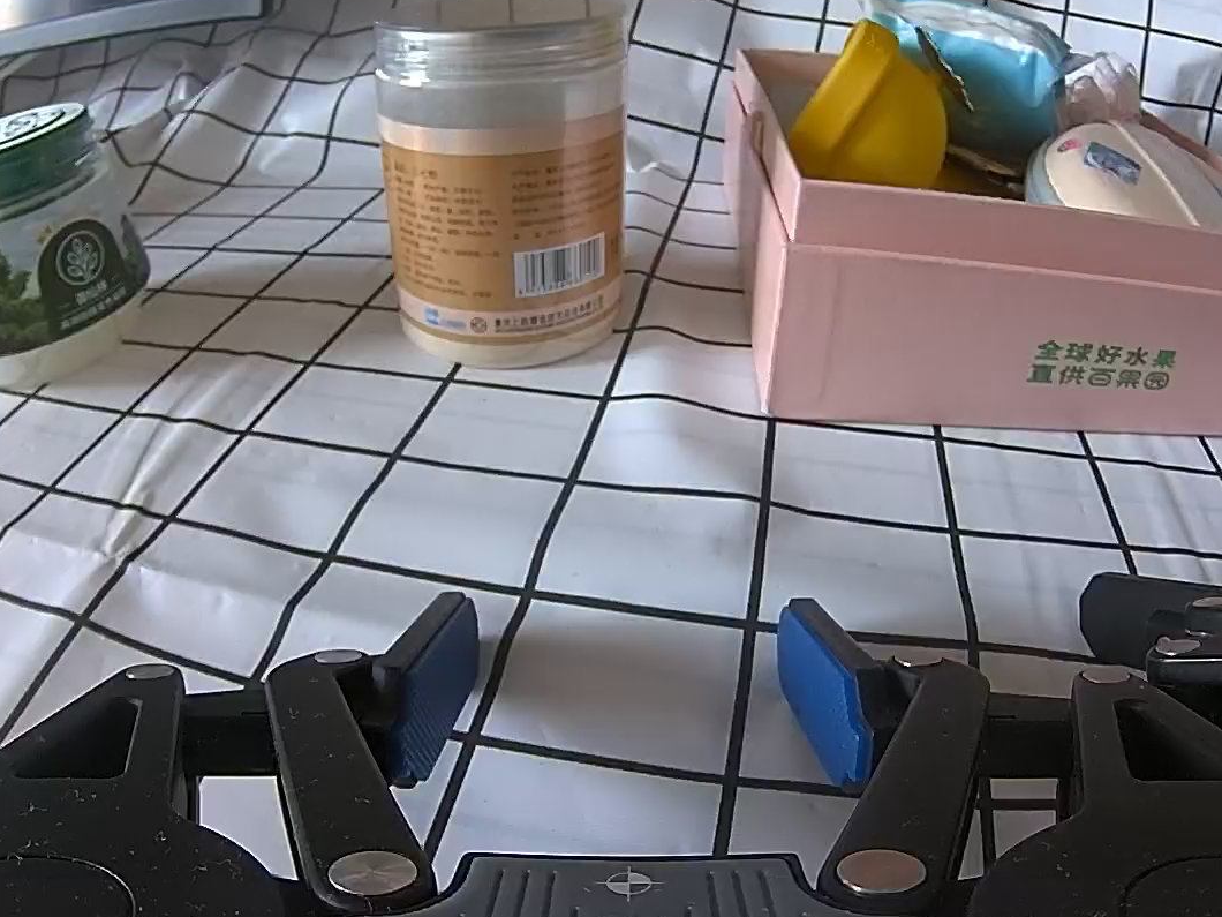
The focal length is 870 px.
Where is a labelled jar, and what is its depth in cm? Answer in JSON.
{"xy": [504, 122], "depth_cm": 21.3}
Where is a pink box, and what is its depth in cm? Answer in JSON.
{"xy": [895, 305], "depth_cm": 21.0}
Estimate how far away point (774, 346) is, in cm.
21.9
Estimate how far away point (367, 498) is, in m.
0.202
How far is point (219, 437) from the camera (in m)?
0.220
